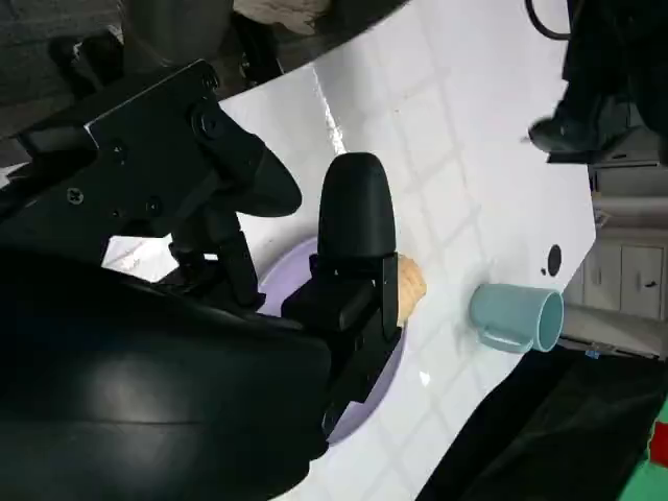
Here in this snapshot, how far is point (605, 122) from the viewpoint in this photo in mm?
290

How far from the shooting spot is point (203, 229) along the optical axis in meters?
0.121

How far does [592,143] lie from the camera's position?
11.52 inches

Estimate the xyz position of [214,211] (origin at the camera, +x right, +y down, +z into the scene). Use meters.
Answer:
(-0.036, -0.011, 0.122)

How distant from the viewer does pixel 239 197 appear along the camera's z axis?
0.122 meters

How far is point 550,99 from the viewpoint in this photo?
678 mm

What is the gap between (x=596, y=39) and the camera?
0.884 feet

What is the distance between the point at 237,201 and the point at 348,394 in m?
0.066

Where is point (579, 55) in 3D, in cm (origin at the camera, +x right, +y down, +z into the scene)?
(17.0, -13.4, 28.0)

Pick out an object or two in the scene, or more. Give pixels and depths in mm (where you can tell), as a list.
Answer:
- towel (410, 280): 431 mm
- plate (382, 387)
- mug (516, 317)

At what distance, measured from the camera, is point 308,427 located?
0.268 feet

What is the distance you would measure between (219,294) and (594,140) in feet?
0.955

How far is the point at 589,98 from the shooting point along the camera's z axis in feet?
0.930
